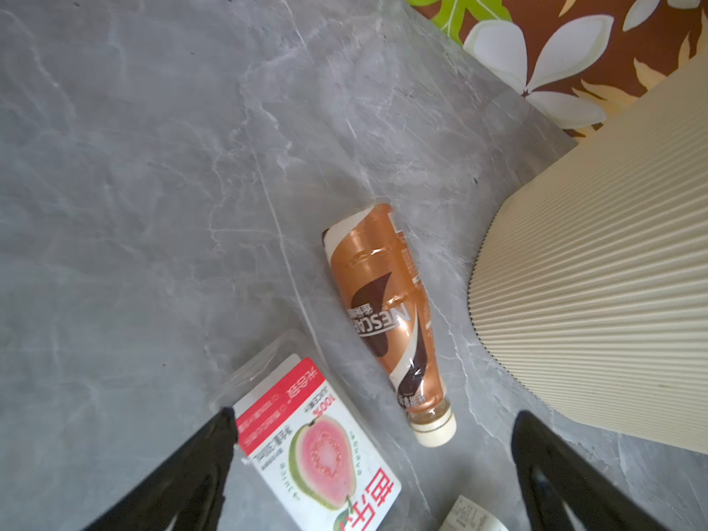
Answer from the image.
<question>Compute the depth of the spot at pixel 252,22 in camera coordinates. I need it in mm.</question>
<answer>282 millimetres</answer>
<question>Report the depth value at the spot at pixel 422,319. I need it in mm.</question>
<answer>197 millimetres</answer>
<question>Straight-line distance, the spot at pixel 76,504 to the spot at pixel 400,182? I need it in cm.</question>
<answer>29.7 centimetres</answer>
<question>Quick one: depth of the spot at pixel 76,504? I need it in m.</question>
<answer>0.164 metres</answer>
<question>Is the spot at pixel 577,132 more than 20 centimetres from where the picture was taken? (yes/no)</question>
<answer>Yes</answer>
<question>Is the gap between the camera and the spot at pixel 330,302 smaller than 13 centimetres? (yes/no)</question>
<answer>No</answer>
